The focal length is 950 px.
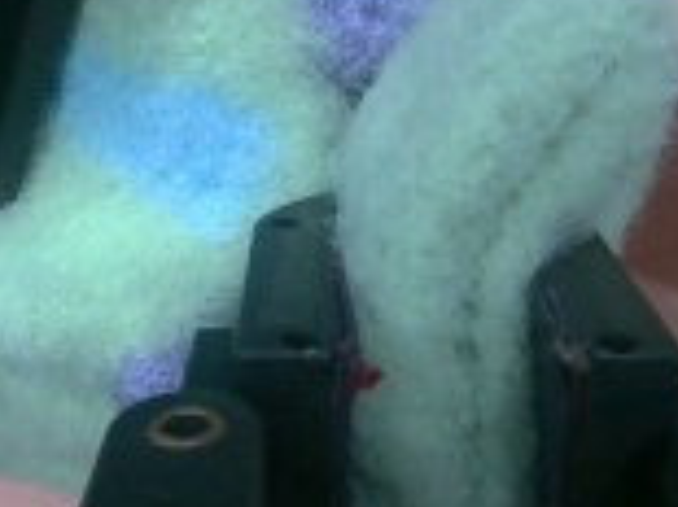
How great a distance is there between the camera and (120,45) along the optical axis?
102mm

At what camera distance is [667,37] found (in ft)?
0.29

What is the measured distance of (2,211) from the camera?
0.323 feet

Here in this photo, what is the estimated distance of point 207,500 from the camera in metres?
0.06

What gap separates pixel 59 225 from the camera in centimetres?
10.0

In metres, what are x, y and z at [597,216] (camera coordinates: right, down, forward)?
(0.026, -0.004, 0.096)

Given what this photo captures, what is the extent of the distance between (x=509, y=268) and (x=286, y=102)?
0.03 metres

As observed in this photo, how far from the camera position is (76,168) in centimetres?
10.2

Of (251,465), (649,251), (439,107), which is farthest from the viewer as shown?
(649,251)

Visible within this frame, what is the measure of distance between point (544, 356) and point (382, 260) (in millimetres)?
18

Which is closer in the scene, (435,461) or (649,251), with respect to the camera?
(435,461)

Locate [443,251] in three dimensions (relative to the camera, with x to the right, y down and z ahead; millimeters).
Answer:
(10, 0, 89)

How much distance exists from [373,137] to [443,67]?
10 mm

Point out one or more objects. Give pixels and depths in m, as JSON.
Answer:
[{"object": "fuzzy pale green glove", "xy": [59, 185], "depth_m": 0.101}]

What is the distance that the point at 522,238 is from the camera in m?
0.09

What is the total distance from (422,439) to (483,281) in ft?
0.05

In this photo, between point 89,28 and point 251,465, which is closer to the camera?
point 251,465

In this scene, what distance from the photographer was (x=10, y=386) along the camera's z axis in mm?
100
